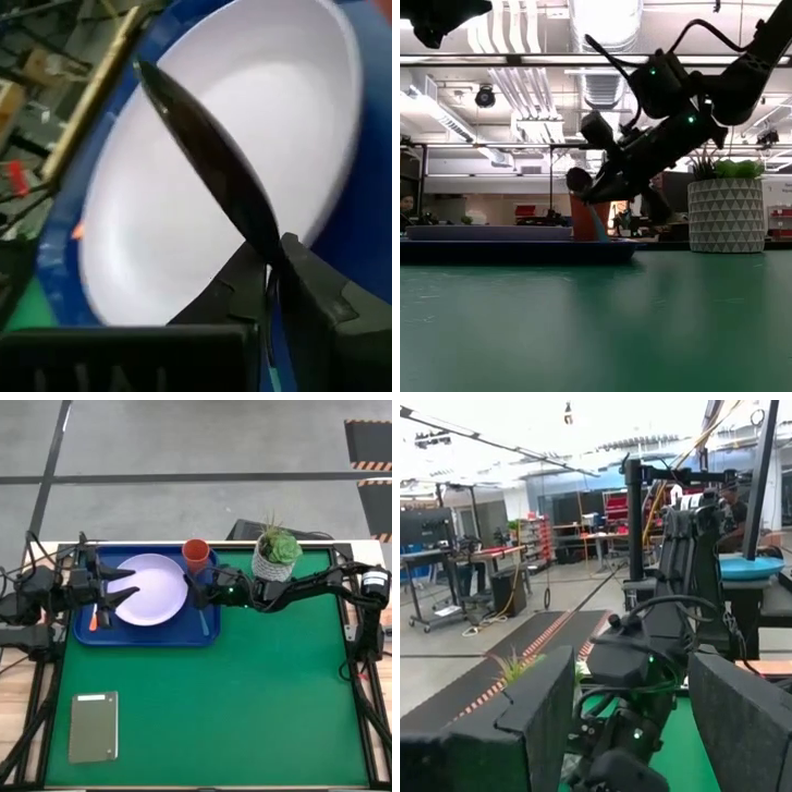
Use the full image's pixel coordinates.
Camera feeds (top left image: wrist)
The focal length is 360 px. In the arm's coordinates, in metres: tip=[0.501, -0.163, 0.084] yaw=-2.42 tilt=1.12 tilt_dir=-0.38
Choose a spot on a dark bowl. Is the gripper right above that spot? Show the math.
Dark bowl: pixel (249, 235)
Spot straight below the gripper: (388, 305)
Gap right in the picture ≈ 0.010 m (measured in the arm's xy plane; from this camera angle, the point appears left of the landing spot)
Gap up in the picture ≈ -0.006 m (measured in the arm's xy plane; from this camera angle, the point appears above the landing spot)
Picture right, in the arm's axes = (cos(yaw), sin(yaw)) = (cos(-2.42), sin(-2.42)) = (-0.751, -0.661)
Picture up, in the arm's axes = (-sin(yaw), cos(yaw)) = (0.661, -0.751)
Move = gap right × picture right + gap up × picture up = 0.010 × (-0.751, -0.661) + (-0.006) × (0.661, -0.751) = (-0.011, -0.002) m
Goal = tip + move = (0.501, -0.163) + (-0.011, -0.002) = (0.490, -0.165) m
Distance to move = √((-0.011)² + (-0.002)²) = 0.011 m
Lined up (within 0.02 m)? 0.011 < 0.02, so yes
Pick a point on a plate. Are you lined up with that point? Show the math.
Plate: pixel (279, 120)
Spot straight below the gripper: (388, 305)
Gap right in the picture ≈ -0.045 m
Gap up in the picture ≈ 0.135 m
Picture right, in the arm's axes = (cos(yaw), sin(yaw)) = (cos(-2.42), sin(-2.42)) = (-0.751, -0.661)
Picture up, in the arm's axes = (-sin(yaw), cos(yaw)) = (0.661, -0.751)
Move = gap right × picture right + gap up × picture up = -0.045 × (-0.751, -0.661) + 0.135 × (0.661, -0.751) = (0.123, -0.072) m
Goal = tip + move = (0.501, -0.163) + (0.123, -0.072) = (0.624, -0.235) m
Distance to move = √(0.123² + (-0.072)²) = 0.143 m
Lined up (within 0.02 m)? 0.143 ≥ 0.02, so no
